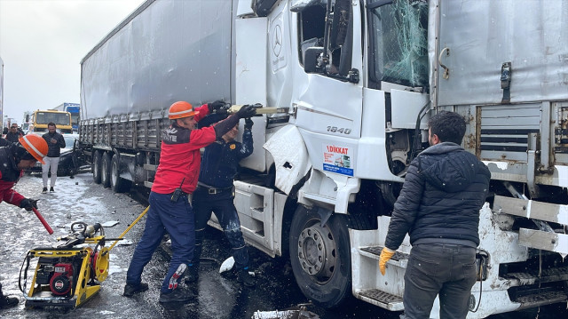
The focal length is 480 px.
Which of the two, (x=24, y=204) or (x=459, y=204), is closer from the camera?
(x=459, y=204)

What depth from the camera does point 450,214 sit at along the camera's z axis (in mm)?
2723

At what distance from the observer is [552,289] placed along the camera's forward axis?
3.51 m

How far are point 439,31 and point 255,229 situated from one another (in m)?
2.80

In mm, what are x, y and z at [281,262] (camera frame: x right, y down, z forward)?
(-27, 1257, 5859)

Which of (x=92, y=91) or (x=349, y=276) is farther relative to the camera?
(x=92, y=91)

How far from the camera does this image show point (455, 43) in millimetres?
3570

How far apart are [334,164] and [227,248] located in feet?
10.2

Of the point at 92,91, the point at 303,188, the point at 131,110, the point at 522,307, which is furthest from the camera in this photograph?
the point at 92,91

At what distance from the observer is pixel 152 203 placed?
4.58 metres

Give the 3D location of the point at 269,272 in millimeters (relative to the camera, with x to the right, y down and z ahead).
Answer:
(-167, 1289, 5488)

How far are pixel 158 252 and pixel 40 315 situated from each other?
2.25m

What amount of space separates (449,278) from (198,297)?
2.70 meters

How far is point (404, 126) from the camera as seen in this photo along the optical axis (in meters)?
3.76

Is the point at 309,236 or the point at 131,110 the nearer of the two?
the point at 309,236

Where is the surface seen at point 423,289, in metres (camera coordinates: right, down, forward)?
(0.80, 0.75, 2.76)

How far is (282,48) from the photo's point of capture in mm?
4711

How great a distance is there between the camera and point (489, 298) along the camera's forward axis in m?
3.25

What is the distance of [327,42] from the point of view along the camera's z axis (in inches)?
151

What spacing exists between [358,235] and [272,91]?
1.92m

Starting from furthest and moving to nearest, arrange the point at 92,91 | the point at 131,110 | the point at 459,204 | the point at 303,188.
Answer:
the point at 92,91 → the point at 131,110 → the point at 303,188 → the point at 459,204

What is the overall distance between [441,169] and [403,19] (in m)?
1.79

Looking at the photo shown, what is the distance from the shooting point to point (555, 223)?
305cm
